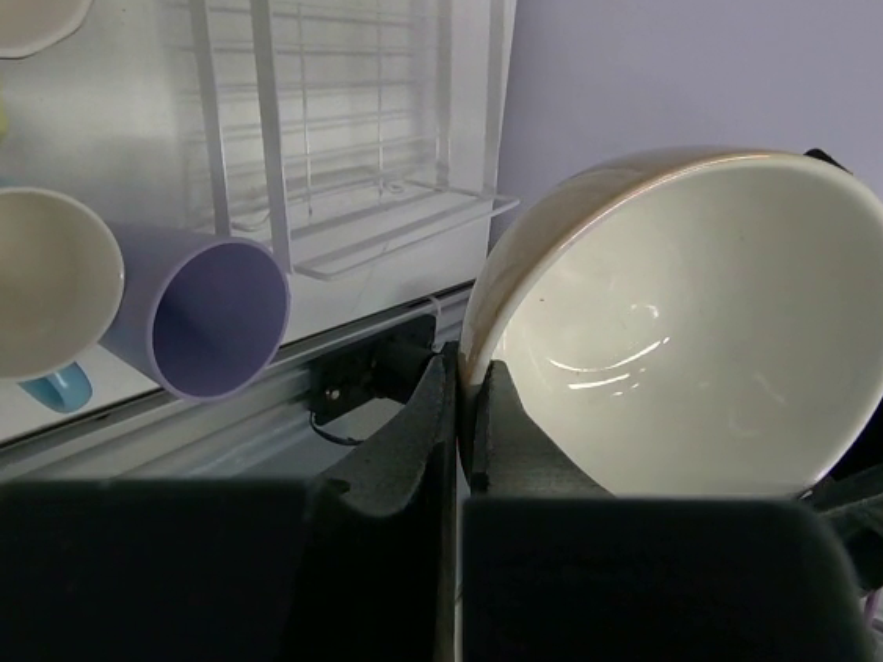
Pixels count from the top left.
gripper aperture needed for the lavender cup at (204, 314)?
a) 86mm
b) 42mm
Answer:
a) 86mm
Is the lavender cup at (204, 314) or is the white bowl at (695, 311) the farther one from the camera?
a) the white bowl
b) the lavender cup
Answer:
b) the lavender cup
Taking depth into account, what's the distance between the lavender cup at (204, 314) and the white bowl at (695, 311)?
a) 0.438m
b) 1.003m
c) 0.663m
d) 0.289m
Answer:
d) 0.289m
